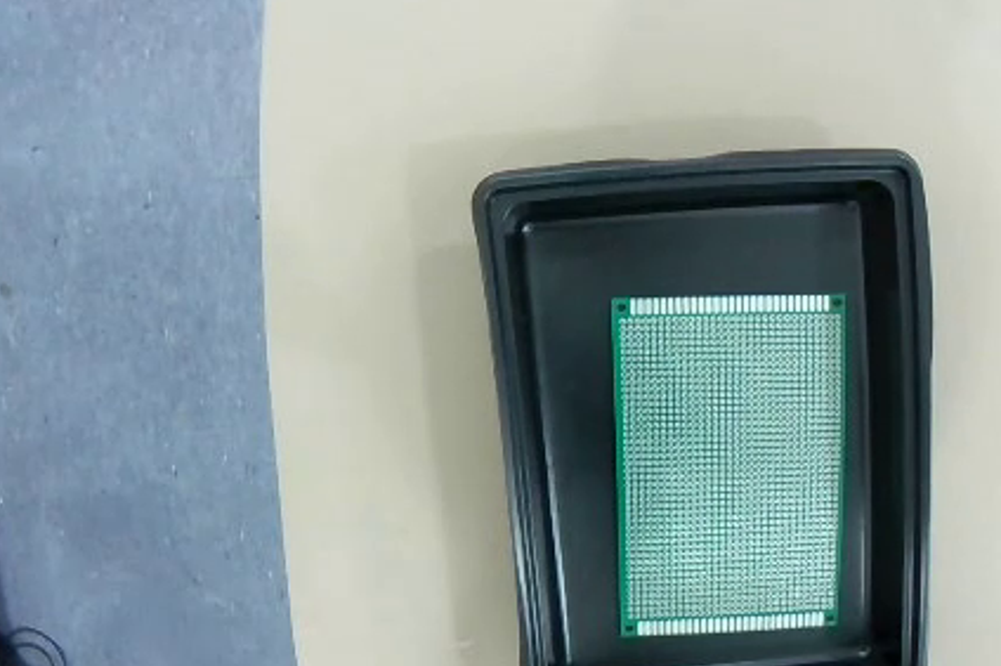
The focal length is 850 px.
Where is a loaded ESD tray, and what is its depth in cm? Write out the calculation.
Location: (555, 471)
Edges: (505, 465), (928, 423)
Size in the image = sqrt((928 - 505)^2 + (465 - 423)^2) = 425 px
Physical size ≈ 13.4 cm
Depth = focal length * physical size / size in the image = 850 * 13.4 / 425 = 26.8 cm
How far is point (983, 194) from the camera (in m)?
0.263
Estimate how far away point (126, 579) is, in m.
1.240
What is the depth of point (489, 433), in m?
0.288
